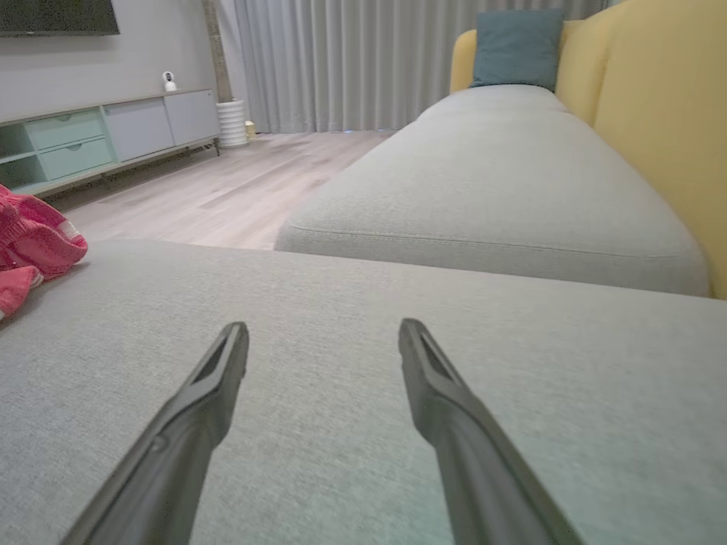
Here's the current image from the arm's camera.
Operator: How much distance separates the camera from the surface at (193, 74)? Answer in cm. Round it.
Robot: From the look of it, the surface at (193, 74) is 307 centimetres from the camera.
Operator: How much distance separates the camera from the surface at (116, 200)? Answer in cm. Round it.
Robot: From the look of it, the surface at (116, 200) is 199 centimetres from the camera.
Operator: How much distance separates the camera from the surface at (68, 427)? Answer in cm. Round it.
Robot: From the look of it, the surface at (68, 427) is 17 centimetres from the camera.
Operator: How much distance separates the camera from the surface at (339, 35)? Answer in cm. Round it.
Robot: From the look of it, the surface at (339, 35) is 337 centimetres from the camera.
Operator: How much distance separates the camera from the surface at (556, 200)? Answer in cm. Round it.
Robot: From the look of it, the surface at (556, 200) is 52 centimetres from the camera.
